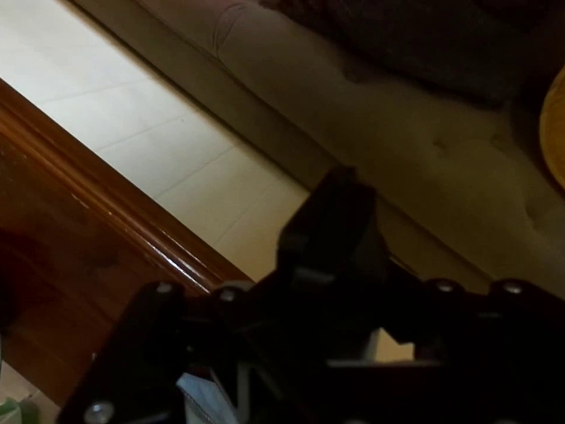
Q: What's the camera depth reading for the spot at pixel (63,62)?
A: 0.542 metres
Q: What's the range from the camera to the spot at pixel (29,20)?
A: 0.563 metres
Q: What's the depth to the spot at pixel (243,103)?
A: 0.632 metres
Q: does the camera sit more than 0.8 metres from the spot at pixel (249,76)
Yes or no?
A: no
Q: Would you say the spot at pixel (70,73) or the spot at pixel (76,27) is farther from the camera?
A: the spot at pixel (76,27)
Q: What's the length of the vector from the spot at pixel (243,103) to the spot at pixel (249,76)?
A: 0.044 metres
Q: How far is the spot at pixel (63,62) from the spot at pixel (29,20)?
A: 0.089 metres
